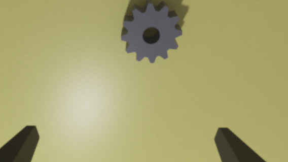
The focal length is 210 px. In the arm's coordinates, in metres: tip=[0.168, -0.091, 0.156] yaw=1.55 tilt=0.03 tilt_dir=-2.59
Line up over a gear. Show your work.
Gear: pixel (146, 21)
Going straight down, the gripper lands at: (129, 52)
Gap right in the image: about 0.013 m
Gap up in the image: about 0.035 m
Image right, in the arm's axes = (cos(yaw), sin(yaw)) = (cos(1.55), sin(1.55)) = (0.021, 1.000)
Image up, in the arm's axes = (-sin(yaw), cos(yaw)) = (-1.000, 0.021)
Move = gap right * image right + gap up * image up = 0.013 * (0.021, 1.000) + 0.035 * (-1.000, 0.021) = (-0.035, 0.014) m
New position = tip + move = (0.168, -0.091) + (-0.035, 0.014) = (0.133, -0.077) m
Length of the move = sqrt((-0.035)^2 + 0.014^2) = 0.038 m
Lined up before moving (within 0.02 m)? 0.038 >= 0.02, so no
